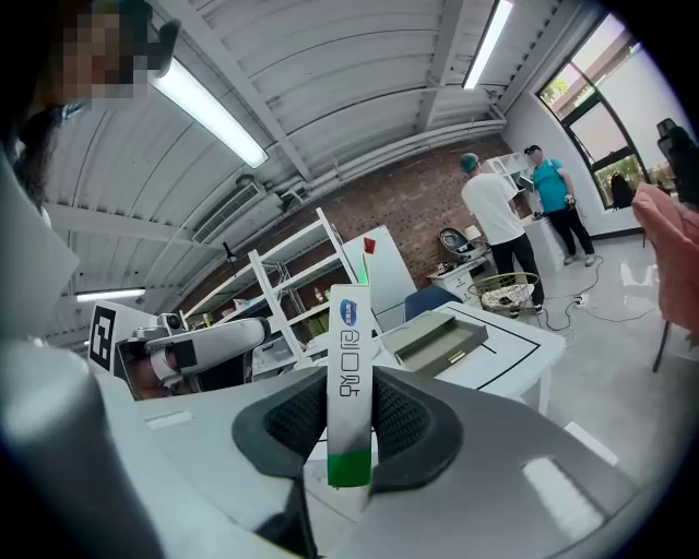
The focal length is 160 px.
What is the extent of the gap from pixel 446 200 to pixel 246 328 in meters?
2.98

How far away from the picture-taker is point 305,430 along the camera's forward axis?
0.08 m

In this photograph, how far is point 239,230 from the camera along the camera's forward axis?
2.24m

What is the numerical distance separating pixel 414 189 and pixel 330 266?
5.887 feet

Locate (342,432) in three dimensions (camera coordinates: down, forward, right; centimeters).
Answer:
(9.2, 8.3, -0.5)

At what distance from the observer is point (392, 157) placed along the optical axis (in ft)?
6.98

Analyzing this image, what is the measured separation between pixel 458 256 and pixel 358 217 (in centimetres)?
150.5

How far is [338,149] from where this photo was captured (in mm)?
2017

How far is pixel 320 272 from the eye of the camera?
2266 millimetres

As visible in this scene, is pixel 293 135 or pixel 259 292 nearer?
pixel 293 135

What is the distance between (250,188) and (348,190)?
1441 millimetres

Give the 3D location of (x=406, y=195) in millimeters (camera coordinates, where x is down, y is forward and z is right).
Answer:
(-1390, 2306, 872)

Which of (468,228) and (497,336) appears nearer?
(497,336)

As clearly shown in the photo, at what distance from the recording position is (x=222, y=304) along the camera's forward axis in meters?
2.76

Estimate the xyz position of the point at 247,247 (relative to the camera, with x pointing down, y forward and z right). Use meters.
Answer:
(-0.688, 2.653, -1.855)

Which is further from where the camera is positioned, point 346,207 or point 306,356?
point 346,207

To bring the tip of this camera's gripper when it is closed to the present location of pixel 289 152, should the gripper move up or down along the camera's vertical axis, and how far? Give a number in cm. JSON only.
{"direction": "up", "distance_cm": 158.3}

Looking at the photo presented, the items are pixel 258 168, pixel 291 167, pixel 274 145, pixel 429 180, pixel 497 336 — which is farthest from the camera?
pixel 429 180

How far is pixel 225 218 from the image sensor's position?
187.9 cm

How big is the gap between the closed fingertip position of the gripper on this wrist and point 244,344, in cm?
7.8

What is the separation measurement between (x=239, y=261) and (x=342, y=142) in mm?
2608

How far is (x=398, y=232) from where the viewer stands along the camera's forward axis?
2349 mm

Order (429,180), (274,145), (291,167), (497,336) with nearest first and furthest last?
(497,336)
(274,145)
(291,167)
(429,180)

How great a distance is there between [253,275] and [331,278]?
121.3 centimetres

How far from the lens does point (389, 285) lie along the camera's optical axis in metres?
1.77

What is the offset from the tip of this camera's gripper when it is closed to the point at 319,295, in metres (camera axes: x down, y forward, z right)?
(0.064, 1.813, -0.359)

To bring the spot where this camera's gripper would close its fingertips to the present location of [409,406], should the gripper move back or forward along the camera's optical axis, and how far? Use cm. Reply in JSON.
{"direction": "back", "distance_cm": 2.8}
